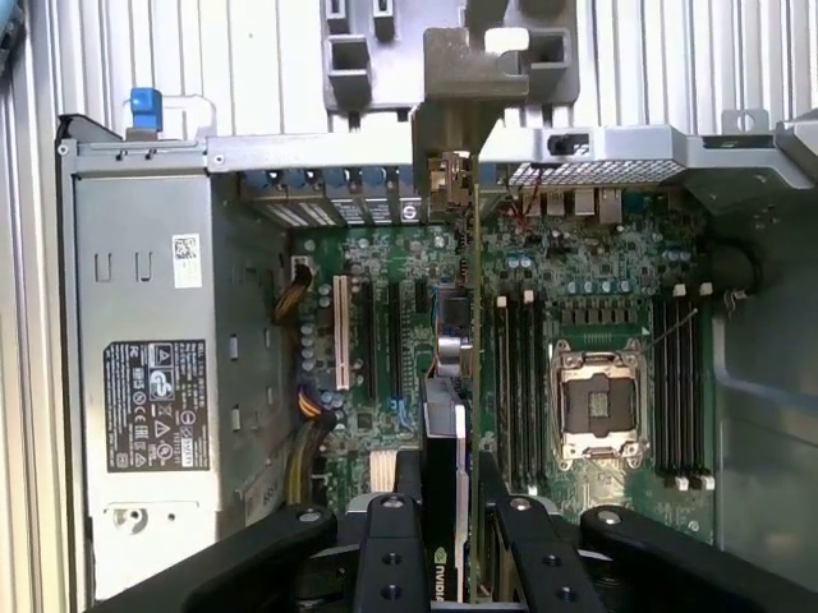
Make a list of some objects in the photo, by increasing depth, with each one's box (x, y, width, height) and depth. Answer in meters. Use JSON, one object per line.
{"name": "blue plastic clip", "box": [129, 88, 35, 45], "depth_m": 0.245}
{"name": "blue plastic clip", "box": [399, 166, 15, 20], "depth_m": 0.267}
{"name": "blue plastic clip", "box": [362, 166, 23, 22], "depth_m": 0.268}
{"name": "blue plastic clip", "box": [243, 171, 28, 19], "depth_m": 0.268}
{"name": "blue plastic clip", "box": [323, 167, 25, 22], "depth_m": 0.269}
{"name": "blue plastic clip", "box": [284, 170, 23, 19], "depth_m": 0.270}
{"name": "black memory module slot", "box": [530, 296, 17, 189], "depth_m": 0.388}
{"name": "green motherboard", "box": [291, 192, 423, 349], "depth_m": 0.388}
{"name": "black memory module slot", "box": [495, 295, 18, 189], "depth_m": 0.389}
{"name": "black memory module slot", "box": [507, 295, 20, 195], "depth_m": 0.389}
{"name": "black memory module slot", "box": [518, 290, 18, 200], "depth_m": 0.389}

